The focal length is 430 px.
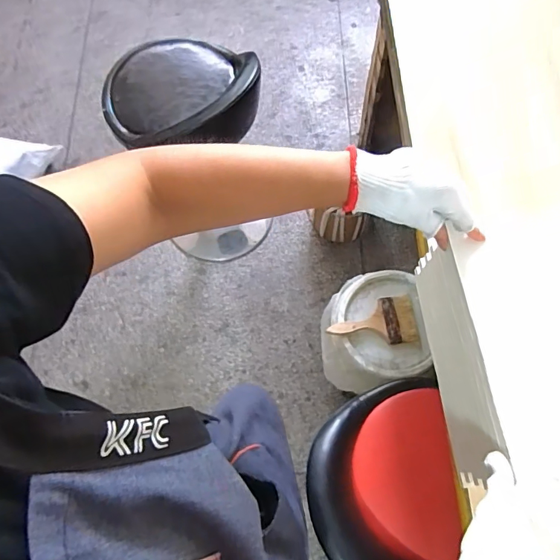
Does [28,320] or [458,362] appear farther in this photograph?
[458,362]

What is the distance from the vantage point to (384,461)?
778mm

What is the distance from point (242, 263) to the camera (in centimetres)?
148.7

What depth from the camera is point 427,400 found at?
2.612ft

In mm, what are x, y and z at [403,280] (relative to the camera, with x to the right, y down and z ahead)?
(283, 1, 963)

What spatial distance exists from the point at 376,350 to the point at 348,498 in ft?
0.985

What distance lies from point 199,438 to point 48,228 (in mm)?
165

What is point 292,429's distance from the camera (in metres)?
1.312

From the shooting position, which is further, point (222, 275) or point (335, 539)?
point (222, 275)

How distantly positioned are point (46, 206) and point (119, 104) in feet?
2.871

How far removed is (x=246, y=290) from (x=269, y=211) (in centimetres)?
104.6

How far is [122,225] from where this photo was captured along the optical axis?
340 mm

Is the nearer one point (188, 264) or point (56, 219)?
point (56, 219)

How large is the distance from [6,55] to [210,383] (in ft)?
5.077

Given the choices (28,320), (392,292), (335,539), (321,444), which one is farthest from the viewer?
(392,292)

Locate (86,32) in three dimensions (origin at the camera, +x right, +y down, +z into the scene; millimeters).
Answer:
(-754, -973, 1844)

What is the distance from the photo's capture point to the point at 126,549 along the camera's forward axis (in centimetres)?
23.8

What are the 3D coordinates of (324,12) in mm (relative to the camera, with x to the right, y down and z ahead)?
(190, -1098, 1823)

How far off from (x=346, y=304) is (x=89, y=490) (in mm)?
772

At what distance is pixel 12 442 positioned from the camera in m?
0.208

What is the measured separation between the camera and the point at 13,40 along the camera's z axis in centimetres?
188.4

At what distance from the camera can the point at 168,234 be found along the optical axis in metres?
0.405

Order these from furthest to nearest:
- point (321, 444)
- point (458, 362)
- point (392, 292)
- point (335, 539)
point (392, 292) > point (321, 444) > point (335, 539) > point (458, 362)
